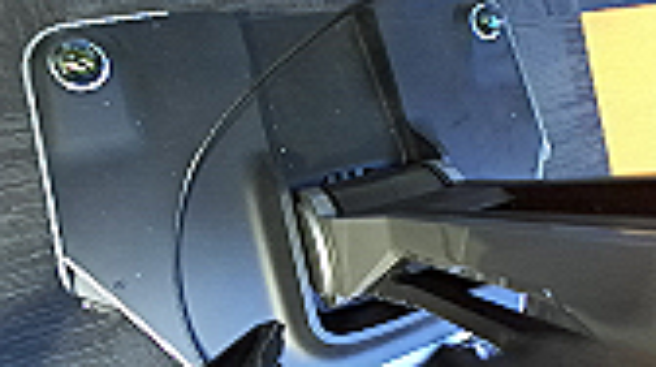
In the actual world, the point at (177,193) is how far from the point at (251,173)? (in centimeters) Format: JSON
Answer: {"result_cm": 8.3}
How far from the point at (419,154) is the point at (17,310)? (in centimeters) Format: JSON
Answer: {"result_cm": 67.6}
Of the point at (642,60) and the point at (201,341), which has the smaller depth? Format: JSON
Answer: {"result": "point at (201,341)"}
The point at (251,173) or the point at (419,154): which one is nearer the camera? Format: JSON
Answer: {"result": "point at (251,173)"}
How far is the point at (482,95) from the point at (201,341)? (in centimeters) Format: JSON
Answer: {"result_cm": 49.7}
